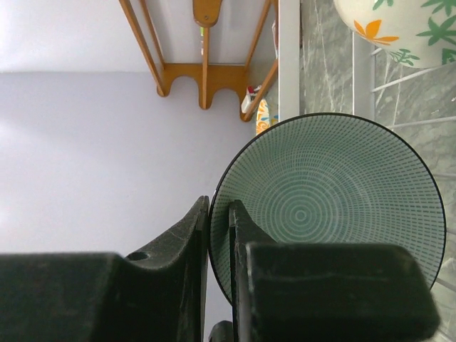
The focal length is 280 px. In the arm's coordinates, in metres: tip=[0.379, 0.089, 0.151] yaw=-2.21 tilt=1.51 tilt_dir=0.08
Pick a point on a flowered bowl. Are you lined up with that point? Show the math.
Flowered bowl: pixel (415, 30)
Going straight down, the gripper lands at: (356, 199)
Offset right in the picture ≈ 0.037 m
Offset up in the picture ≈ 0.077 m
Picture right, in the arm's axes = (cos(yaw), sin(yaw)) = (cos(-2.21), sin(-2.21)) = (-0.597, -0.803)
Picture up, in the arm's axes = (-sin(yaw), cos(yaw)) = (0.803, -0.597)
Move = offset right · picture right + offset up · picture up = 0.037 · (-0.597, -0.803) + 0.077 · (0.803, -0.597) = (0.040, -0.076) m
Target = tip + move = (0.379, 0.089) + (0.040, -0.076) = (0.419, 0.013) m
Length of the move = √(0.040² + (-0.076)²) = 0.086 m
Lined up (within 0.02 m)? 0.086 ≥ 0.02, so no
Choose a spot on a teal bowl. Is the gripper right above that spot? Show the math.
Teal bowl: pixel (323, 177)
Going straight down, the gripper lands at: (356, 199)
Offset right in the picture ≈ -0.007 m
Offset up in the picture ≈ 0.012 m
Picture right, in the arm's axes = (cos(yaw), sin(yaw)) = (cos(-2.21), sin(-2.21)) = (-0.597, -0.803)
Picture up, in the arm's axes = (-sin(yaw), cos(yaw)) = (0.803, -0.597)
Move = offset right · picture right + offset up · picture up = -0.007 · (-0.597, -0.803) + 0.012 · (0.803, -0.597) = (0.014, -0.002) m
Target = tip + move = (0.379, 0.089) + (0.014, -0.002) = (0.393, 0.087) m
Length of the move = √(0.014² + (-0.002)²) = 0.014 m
Lined up (within 0.02 m)? 0.014 < 0.02, so yes
